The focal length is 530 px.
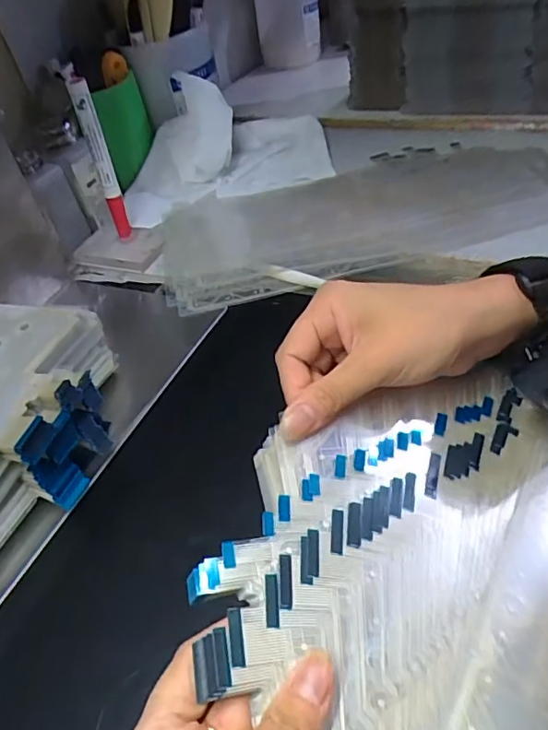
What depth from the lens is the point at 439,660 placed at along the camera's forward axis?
0.687 feet

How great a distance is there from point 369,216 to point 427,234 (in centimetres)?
6.1

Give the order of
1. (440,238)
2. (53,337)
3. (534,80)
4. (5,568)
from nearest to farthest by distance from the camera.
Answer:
1. (5,568)
2. (53,337)
3. (440,238)
4. (534,80)

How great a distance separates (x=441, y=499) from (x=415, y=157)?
435 mm

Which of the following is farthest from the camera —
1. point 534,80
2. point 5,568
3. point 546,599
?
point 534,80

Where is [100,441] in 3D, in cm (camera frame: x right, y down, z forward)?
(-10.8, 4.7, 33.0)

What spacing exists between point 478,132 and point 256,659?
578 mm

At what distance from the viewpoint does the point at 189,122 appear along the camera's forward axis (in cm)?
56.8

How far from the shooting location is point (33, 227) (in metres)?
0.469

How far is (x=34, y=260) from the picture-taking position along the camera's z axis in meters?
0.469

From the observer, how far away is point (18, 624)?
0.312 metres

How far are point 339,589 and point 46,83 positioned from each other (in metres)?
0.559

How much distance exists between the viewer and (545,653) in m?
0.208

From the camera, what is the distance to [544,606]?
0.725ft

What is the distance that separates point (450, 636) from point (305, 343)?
146 millimetres

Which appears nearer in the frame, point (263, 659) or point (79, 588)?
point (263, 659)

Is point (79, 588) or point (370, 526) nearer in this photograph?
point (370, 526)

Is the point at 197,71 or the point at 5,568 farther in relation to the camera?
the point at 197,71

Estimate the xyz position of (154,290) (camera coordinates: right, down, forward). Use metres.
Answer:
(-0.108, -0.067, 0.479)

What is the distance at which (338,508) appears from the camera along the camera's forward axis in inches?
9.67

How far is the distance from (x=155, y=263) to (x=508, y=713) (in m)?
0.425

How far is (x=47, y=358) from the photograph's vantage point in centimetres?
34.1

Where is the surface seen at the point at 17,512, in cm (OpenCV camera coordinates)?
(-14.6, 8.4, 30.2)
